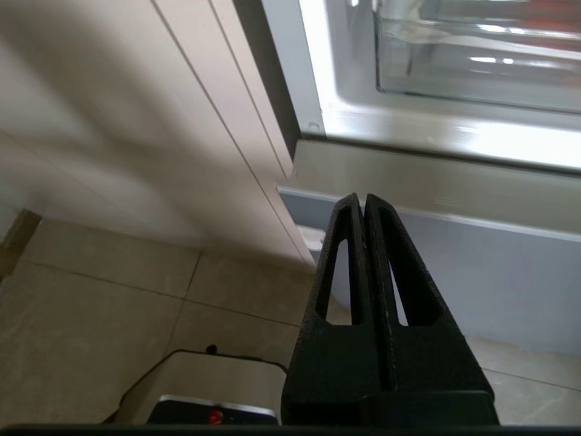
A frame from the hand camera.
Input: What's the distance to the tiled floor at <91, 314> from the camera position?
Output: 126.7 cm.
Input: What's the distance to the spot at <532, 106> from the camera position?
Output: 32.3 cm.
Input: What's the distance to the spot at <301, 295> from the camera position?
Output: 112.8 cm.
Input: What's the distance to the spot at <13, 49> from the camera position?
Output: 43.0 cm.
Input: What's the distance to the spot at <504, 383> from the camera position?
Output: 94.4 cm.
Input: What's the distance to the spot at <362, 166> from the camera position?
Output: 39.1 cm.
